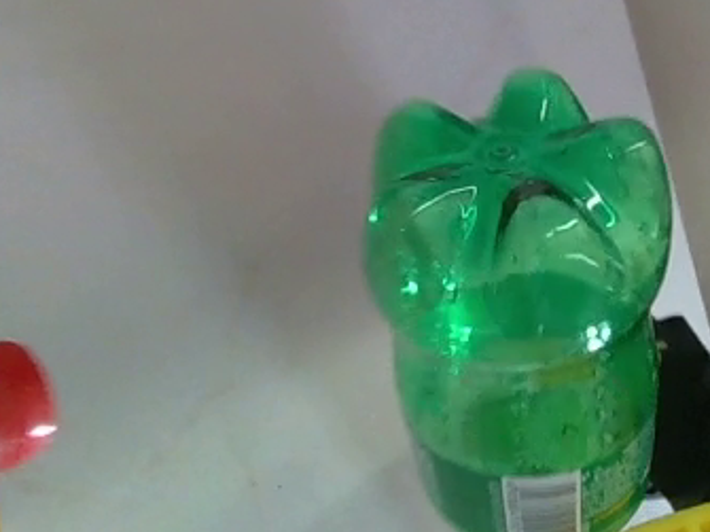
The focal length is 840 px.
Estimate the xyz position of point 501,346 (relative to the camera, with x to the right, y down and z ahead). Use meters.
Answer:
(0.028, 0.015, 0.158)

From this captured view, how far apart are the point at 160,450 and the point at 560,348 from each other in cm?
16.1

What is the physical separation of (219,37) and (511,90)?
174 millimetres

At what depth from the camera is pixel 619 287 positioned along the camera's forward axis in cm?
15.7

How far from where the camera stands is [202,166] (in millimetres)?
299

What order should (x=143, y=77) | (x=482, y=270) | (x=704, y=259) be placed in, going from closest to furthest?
(x=482, y=270) < (x=143, y=77) < (x=704, y=259)

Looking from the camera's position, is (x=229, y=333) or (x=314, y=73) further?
(x=314, y=73)

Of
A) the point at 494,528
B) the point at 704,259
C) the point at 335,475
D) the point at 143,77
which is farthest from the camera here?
the point at 704,259

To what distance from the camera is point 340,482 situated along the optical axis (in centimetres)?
33.3

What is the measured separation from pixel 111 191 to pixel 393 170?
14.2 cm

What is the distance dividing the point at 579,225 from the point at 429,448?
0.216 feet

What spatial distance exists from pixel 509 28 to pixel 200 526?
12.58 inches

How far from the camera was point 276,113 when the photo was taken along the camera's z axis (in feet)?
1.08

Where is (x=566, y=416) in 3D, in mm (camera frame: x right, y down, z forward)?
(43, 30, 170)

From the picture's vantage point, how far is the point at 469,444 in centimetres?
17.8

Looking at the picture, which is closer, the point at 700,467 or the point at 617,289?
the point at 617,289

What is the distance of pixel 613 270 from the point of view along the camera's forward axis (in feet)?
0.51

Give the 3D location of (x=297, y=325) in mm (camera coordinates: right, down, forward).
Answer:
(-22, 22, 324)

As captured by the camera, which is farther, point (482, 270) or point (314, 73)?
point (314, 73)

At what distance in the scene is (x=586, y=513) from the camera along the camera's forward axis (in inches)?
7.55

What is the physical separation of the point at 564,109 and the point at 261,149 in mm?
176

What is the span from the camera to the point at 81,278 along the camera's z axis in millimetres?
262

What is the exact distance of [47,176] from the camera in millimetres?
256
